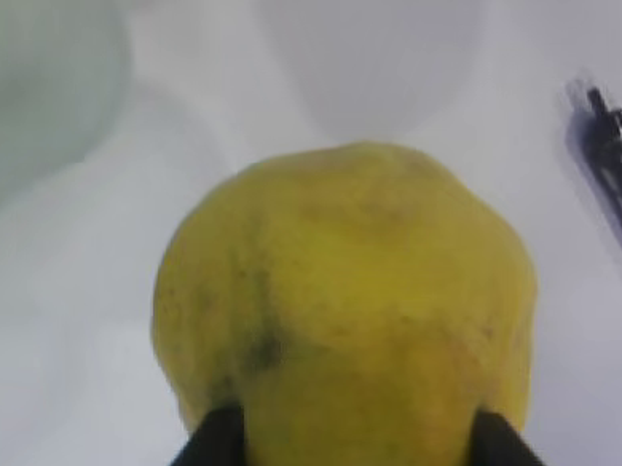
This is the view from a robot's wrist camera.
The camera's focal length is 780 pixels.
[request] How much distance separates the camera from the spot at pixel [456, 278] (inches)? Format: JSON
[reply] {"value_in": 4.7}
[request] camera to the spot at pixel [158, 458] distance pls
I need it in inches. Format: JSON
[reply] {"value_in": 10.6}
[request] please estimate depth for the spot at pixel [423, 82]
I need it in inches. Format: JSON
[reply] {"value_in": 10.0}
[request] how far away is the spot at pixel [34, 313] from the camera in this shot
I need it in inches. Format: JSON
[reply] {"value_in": 10.3}
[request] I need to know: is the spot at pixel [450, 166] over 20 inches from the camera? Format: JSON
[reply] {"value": false}
